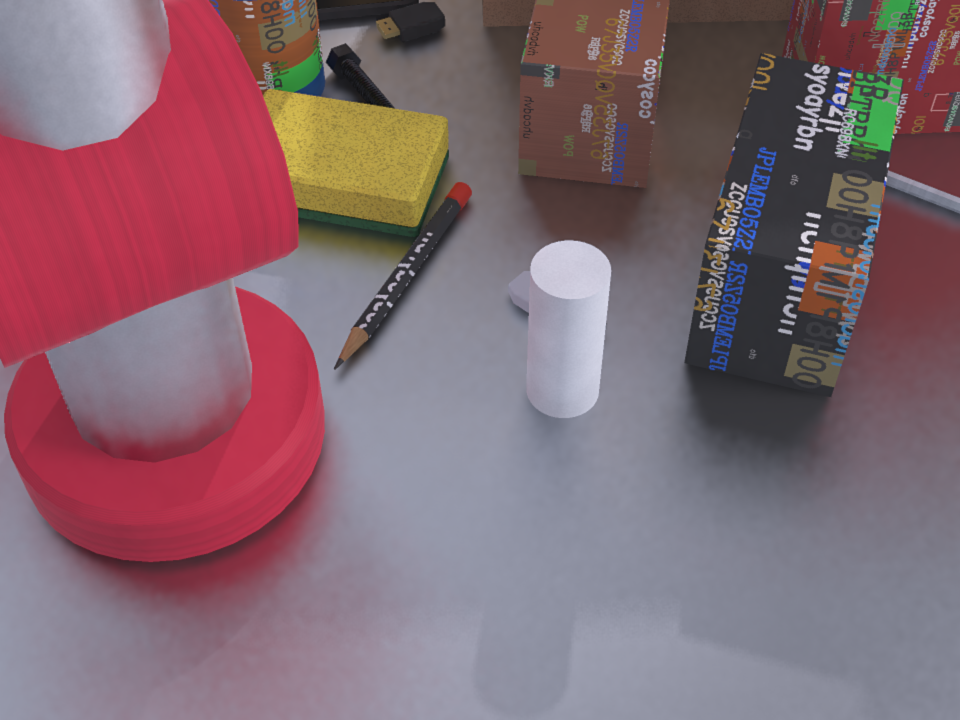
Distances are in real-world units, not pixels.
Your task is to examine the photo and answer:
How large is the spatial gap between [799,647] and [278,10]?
0.395m

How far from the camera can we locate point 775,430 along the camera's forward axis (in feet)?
1.915

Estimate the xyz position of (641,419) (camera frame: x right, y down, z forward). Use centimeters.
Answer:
(7.1, 2.6, 58.8)

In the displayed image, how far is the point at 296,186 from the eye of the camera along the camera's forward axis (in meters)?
0.652

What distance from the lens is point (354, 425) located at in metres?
0.587

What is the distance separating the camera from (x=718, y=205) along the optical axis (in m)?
0.562

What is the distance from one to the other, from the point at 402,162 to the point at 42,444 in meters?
0.224

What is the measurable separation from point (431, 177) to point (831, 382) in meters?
0.220

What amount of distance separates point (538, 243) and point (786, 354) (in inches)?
5.53

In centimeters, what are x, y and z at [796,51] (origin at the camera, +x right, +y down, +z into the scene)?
(16.7, -16.2, 70.1)

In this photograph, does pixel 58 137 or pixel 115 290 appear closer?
pixel 58 137

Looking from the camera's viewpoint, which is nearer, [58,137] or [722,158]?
[58,137]

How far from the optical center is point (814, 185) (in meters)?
0.569

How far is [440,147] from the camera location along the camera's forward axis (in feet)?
2.206

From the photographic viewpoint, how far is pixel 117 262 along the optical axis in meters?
0.431

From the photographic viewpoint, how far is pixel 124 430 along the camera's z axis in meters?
0.517

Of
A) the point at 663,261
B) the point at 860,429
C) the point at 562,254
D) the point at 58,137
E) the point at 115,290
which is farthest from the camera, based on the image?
the point at 663,261
